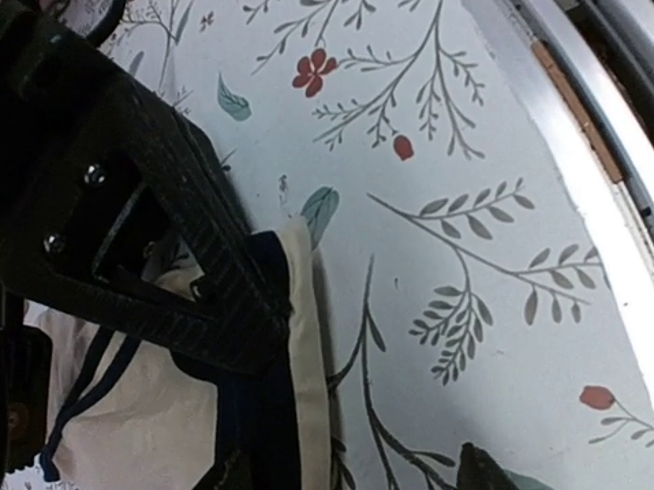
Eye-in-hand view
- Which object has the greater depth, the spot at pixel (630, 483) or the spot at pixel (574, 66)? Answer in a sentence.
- I'd go with the spot at pixel (574, 66).
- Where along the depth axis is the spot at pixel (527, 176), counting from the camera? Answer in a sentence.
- The depth is 11.4 cm.
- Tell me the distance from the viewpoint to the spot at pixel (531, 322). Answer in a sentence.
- The depth is 10.7 cm.
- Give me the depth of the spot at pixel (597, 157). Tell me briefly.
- Maybe 11.9 cm.
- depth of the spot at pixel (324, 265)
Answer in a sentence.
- The camera is 14.1 cm from the spot at pixel (324, 265).
